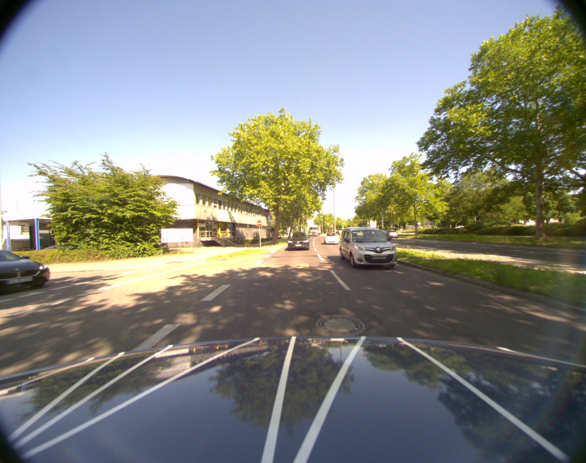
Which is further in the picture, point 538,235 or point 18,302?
point 538,235

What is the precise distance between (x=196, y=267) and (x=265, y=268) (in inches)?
167

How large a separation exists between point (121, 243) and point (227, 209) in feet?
65.8

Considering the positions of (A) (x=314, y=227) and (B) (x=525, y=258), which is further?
(A) (x=314, y=227)

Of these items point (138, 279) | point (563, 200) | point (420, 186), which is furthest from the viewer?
point (563, 200)

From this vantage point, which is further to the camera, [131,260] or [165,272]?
[131,260]

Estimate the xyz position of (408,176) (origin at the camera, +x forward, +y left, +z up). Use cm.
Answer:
(3467, -1921, 965)

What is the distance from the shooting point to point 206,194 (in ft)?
97.9

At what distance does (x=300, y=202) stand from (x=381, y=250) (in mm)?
27091

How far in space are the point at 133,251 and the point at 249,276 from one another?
573 inches

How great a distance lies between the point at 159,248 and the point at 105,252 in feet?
13.7

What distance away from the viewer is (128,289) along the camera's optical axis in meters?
6.65

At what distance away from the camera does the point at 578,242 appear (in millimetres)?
14039

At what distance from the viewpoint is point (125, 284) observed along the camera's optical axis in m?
7.46

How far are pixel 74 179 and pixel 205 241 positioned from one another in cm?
1492

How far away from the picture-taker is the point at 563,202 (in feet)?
144

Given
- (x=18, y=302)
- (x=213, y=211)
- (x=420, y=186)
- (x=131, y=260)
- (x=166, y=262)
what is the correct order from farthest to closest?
1. (x=420, y=186)
2. (x=213, y=211)
3. (x=131, y=260)
4. (x=166, y=262)
5. (x=18, y=302)

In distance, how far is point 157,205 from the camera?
68.1 ft

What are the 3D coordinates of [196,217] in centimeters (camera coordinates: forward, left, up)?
(2711, 1289, 220)

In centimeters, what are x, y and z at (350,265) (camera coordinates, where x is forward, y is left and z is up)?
(878, -242, -135)

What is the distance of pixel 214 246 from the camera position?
30631mm

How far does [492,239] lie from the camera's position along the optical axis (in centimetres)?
1879

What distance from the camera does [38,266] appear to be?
23.0ft
